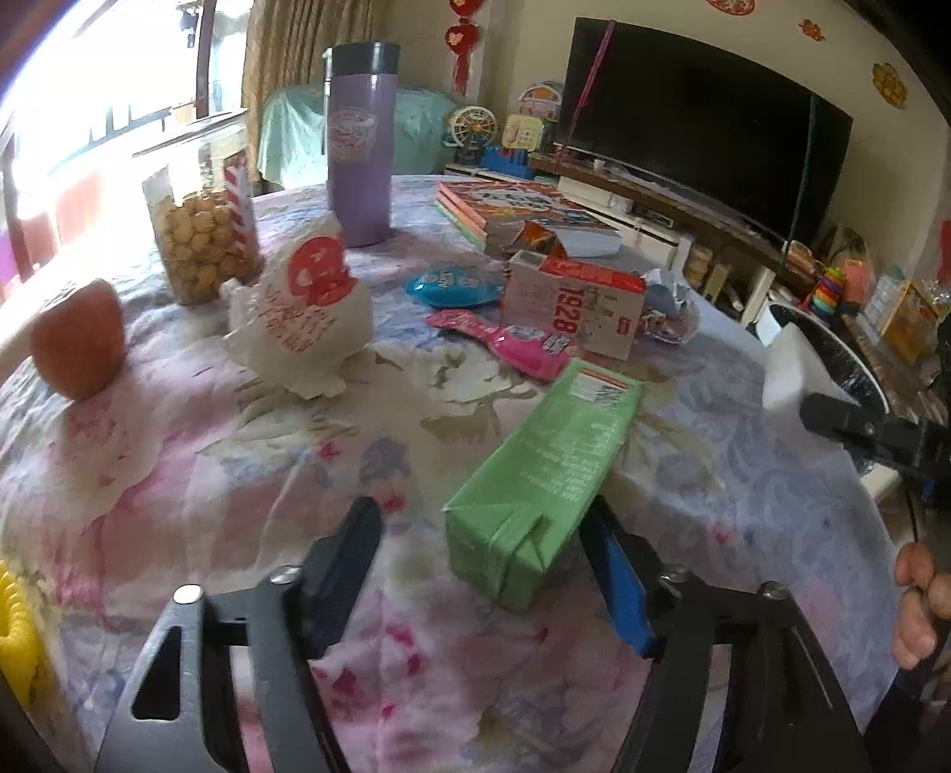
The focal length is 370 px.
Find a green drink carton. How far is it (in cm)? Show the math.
Position in the image: (547, 476)
Edge pixels: (499, 447), (589, 507)
Size in the image = √((589 - 499)² + (507 - 447)²) = 108 px
Real size ≈ 3.1 cm
Depth = focal length · real size / size in the image = 370 · 3.1 / 108 = 10.6 cm
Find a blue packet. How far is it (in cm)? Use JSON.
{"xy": [452, 285], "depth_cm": 23.3}
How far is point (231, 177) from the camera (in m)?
0.174
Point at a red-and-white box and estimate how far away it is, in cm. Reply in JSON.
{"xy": [574, 302], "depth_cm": 19.6}
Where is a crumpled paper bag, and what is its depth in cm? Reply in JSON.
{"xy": [304, 320], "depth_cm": 14.4}
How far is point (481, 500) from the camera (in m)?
0.096
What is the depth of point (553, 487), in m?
0.098
